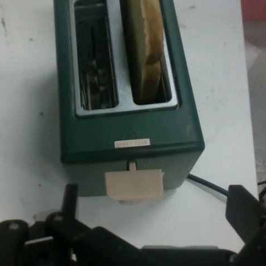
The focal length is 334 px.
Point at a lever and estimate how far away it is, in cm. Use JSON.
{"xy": [134, 184], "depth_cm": 31.1}
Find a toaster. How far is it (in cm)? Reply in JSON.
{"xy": [130, 130], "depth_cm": 29.7}
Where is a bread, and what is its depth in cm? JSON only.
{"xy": [149, 41], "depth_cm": 28.0}
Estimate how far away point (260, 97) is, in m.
1.151
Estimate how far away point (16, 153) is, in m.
0.473
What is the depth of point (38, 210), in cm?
43.9
